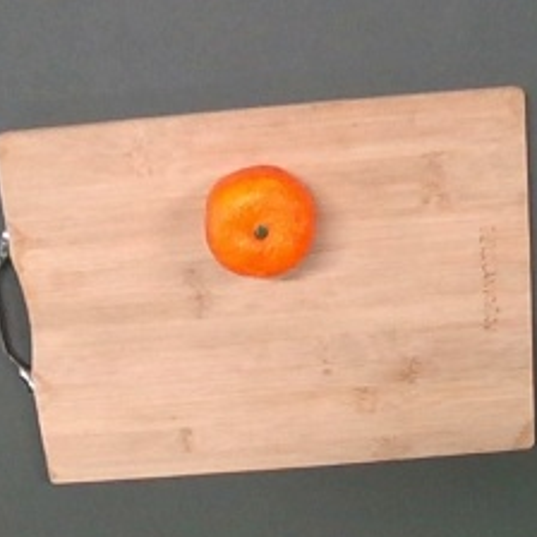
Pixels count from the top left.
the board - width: 0.328m.
